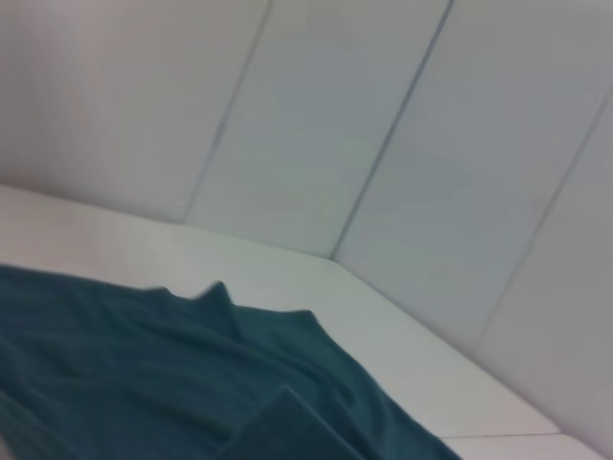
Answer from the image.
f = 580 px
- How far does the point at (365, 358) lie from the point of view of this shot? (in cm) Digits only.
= 78.5
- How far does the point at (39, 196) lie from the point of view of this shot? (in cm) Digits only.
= 84.9
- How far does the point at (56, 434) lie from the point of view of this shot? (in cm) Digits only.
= 38.5
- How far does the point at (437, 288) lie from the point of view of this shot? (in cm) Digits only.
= 108.5
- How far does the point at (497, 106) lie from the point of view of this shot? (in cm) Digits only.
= 105.5
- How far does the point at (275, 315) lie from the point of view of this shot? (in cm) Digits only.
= 76.2
